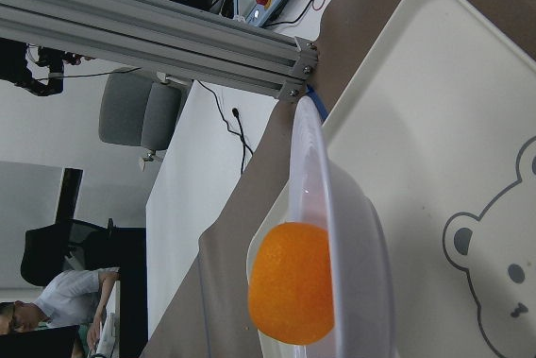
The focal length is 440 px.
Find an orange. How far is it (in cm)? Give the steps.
Position in the image: (290, 302)
Endpoints: (285, 223), (293, 343)
Size in pixels = sqrt((293 - 285)^2 + (343 - 223)^2) = 120 px
True size ≈ 5.7 cm
Distance from the camera = focal length * true size / size in pixels = 440 * 5.7 / 120 = 20.9 cm
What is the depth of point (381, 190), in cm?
34.6
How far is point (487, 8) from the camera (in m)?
0.283
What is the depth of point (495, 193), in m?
0.257
